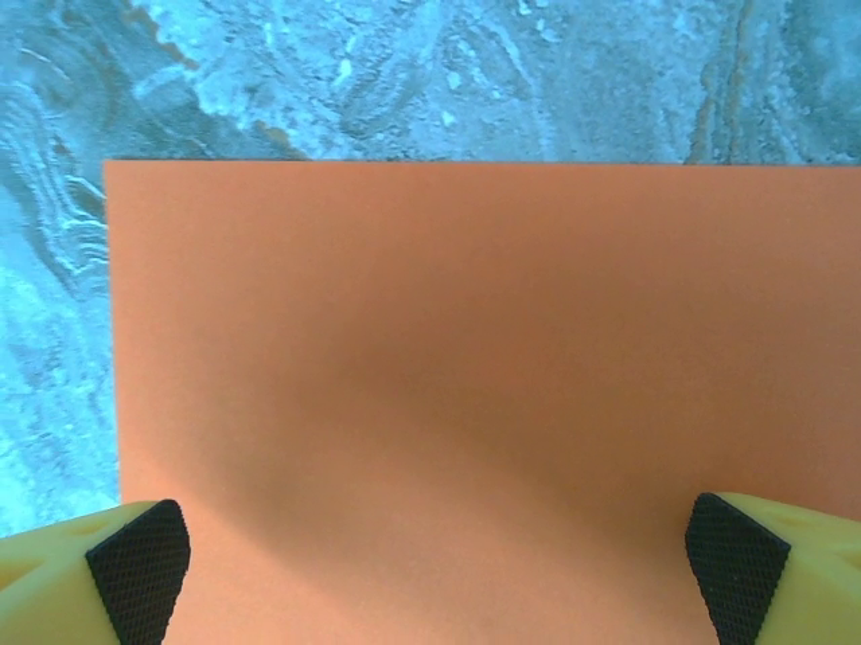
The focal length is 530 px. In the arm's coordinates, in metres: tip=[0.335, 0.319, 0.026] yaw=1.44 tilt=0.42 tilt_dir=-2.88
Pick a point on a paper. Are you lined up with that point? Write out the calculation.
Paper: at (435, 399)
Spot straight below the gripper: (447, 498)
Gap right in the picture ≈ -0.002 m
Gap up in the picture ≈ 0.020 m
Picture right, in the arm's axes = (cos(yaw), sin(yaw)) = (cos(1.44), sin(1.44)) = (0.130, 0.991)
Picture up, in the arm's axes = (-sin(yaw), cos(yaw)) = (-0.991, 0.130)
Move = gap right × picture right + gap up × picture up = -0.002 × (0.130, 0.991) + 0.020 × (-0.991, 0.130) = (-0.020, 0.001) m
Target = tip + move = (0.335, 0.319) + (-0.020, 0.001) = (0.315, 0.320) m
Length of the move = √((-0.020)² + 0.001²) = 0.02002 m
Lined up (within 0.02 m)? 0.02002 ≥ 0.02, so no
